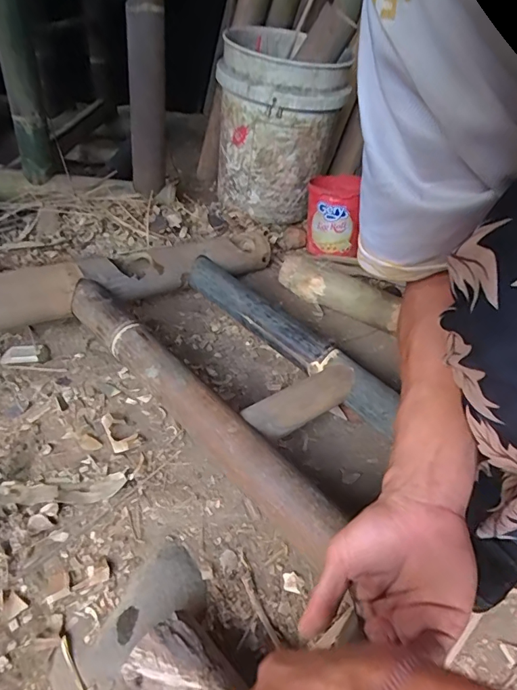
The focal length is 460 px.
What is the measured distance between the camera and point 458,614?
0.276 metres

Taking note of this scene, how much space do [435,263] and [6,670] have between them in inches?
20.03

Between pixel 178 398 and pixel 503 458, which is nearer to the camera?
pixel 503 458

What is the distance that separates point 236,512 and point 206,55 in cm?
187.8

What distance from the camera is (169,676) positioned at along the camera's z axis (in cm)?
36.1

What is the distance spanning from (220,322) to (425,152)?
0.573 m

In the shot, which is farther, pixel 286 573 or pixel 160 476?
pixel 160 476

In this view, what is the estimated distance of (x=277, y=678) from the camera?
20.8 cm

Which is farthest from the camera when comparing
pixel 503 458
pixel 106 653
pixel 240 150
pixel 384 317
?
pixel 240 150

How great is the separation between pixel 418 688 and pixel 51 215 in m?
1.066

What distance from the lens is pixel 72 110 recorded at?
145.6 cm

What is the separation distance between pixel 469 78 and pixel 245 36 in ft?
3.399

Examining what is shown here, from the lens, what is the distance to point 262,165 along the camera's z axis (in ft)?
3.466

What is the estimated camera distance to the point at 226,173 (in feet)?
3.737

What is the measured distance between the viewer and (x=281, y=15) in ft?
3.679

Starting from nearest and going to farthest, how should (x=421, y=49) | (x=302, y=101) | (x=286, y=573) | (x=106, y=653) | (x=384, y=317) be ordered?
(x=421, y=49), (x=106, y=653), (x=286, y=573), (x=384, y=317), (x=302, y=101)

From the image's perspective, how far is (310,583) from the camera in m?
0.486

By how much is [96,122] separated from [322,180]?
2.888 feet

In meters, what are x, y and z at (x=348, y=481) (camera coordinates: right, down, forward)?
(0.116, 0.176, 0.588)

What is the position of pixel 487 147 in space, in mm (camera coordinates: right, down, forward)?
(126, -109, 252)

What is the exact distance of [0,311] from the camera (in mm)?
617

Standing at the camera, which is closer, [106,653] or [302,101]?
[106,653]

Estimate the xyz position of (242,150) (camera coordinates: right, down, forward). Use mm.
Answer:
(-37, -453, 1063)
